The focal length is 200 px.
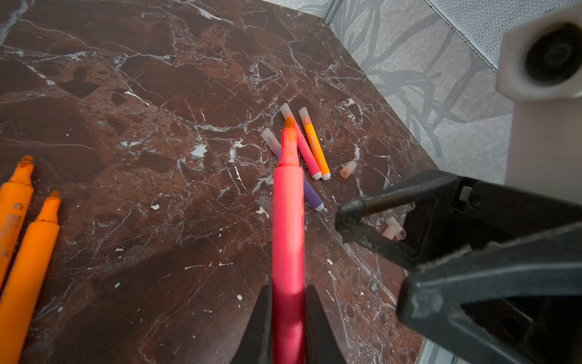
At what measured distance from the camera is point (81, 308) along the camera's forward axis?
14.5 cm

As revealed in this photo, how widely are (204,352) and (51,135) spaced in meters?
0.223

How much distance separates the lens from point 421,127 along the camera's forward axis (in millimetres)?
620

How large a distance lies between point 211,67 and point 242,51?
0.289 ft

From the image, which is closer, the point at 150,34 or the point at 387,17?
the point at 150,34

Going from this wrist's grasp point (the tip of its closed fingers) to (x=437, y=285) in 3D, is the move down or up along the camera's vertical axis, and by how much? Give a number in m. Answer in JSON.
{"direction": "up", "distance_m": 0.022}

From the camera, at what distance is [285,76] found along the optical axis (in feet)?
1.341

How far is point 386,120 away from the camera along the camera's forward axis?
1.746 feet

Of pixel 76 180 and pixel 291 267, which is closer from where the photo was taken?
pixel 291 267

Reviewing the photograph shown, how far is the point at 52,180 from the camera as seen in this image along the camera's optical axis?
0.170 metres

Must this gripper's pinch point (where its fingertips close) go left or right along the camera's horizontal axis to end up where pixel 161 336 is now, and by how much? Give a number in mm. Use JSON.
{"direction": "left", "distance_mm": 99}

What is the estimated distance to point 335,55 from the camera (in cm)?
57.8

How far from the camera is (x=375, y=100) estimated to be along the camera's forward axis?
0.563 m

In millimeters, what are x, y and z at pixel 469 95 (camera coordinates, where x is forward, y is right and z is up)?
(525, 462, 207)

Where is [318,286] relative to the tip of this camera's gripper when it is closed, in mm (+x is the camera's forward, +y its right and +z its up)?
(141, 34, -63)

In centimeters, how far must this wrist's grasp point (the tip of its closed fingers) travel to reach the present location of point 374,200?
6.8

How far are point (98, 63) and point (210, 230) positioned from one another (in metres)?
0.226

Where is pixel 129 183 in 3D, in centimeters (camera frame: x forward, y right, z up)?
(19.5, -15.3, -0.2)

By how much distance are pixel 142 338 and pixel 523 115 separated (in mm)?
269

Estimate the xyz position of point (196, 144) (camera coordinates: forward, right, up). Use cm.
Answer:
(24.6, -11.3, 4.1)

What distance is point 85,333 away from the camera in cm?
14.1

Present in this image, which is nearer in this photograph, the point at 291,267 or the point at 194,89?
the point at 291,267

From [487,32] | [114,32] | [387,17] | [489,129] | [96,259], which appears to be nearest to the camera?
[96,259]

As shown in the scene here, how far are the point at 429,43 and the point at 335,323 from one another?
678 millimetres

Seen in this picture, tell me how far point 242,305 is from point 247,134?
199mm

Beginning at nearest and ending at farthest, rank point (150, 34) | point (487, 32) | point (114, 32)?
point (114, 32) → point (150, 34) → point (487, 32)

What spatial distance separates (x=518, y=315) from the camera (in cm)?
9.1
